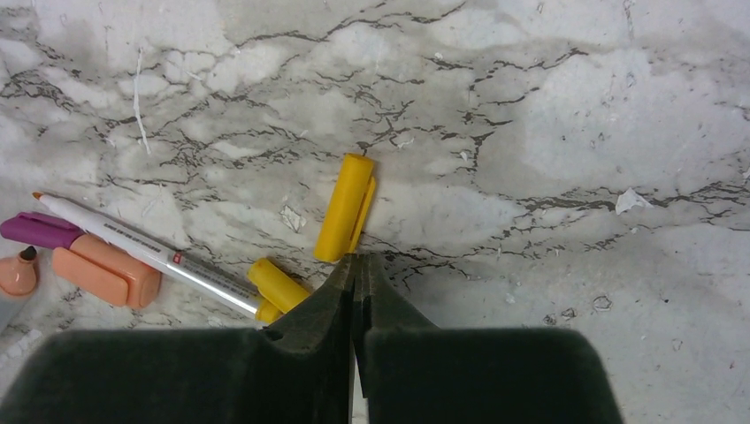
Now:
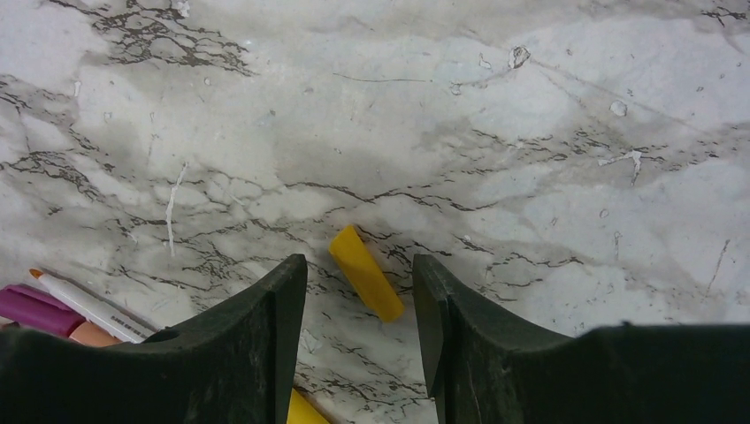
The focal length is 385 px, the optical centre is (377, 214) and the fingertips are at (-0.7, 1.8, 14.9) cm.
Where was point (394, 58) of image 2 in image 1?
out of view
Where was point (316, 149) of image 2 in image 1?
out of view
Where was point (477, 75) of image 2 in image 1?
out of view
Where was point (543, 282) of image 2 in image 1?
[540, 90]
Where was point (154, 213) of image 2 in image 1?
[123, 111]
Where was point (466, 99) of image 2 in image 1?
out of view
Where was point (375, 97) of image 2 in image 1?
out of view
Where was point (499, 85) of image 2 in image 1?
out of view
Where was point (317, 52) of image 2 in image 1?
out of view
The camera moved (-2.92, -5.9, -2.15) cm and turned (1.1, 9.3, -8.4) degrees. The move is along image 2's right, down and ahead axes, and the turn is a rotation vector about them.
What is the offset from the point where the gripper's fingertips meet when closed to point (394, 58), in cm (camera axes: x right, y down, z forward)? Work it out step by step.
Same point in image 1: out of view, so can't triangulate
Depth ~ 14.5 cm
Right of the camera = (x - centre x) * depth / focal length = (394 - 377) * 14.5 / 385 = 0.6 cm
Down from the camera = (y - centre y) * depth / focal length = (58 - 214) * 14.5 / 385 = -5.9 cm
Offset = (right, down, depth) - fingertips = (0.6, -5.9, 14.5) - (-0.7, 1.8, 14.9) = (1.3, -7.7, -0.4) cm
Between the fingers? no
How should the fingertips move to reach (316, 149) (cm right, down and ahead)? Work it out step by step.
Same point in image 1: out of view, so can't triangulate
Depth ~ 15.5 cm
Right of the camera = (x - centre x) * depth / focal length = (316 - 377) * 15.5 / 385 = -2.5 cm
Down from the camera = (y - centre y) * depth / focal length = (149 - 214) * 15.5 / 385 = -2.6 cm
Offset = (right, down, depth) - fingertips = (-2.5, -2.6, 15.5) - (-0.7, 1.8, 14.9) = (-1.8, -4.4, 0.6) cm
Between the fingers? no
